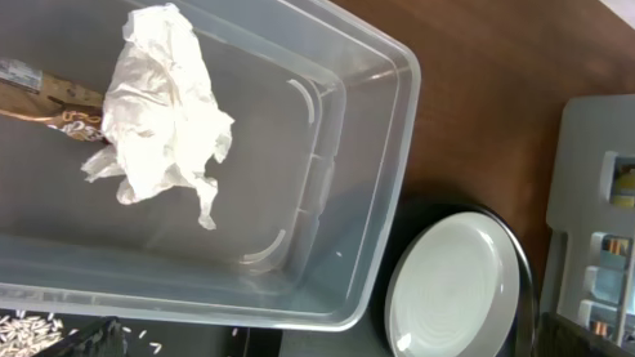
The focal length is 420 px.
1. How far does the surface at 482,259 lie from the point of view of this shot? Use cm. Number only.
46.5
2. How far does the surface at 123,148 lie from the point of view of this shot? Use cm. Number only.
23.7
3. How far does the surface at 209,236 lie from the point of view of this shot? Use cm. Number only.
31.9
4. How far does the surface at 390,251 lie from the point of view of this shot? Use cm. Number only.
40.2
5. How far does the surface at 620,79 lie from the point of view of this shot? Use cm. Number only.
59.9
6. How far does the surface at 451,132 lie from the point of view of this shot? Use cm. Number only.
44.0
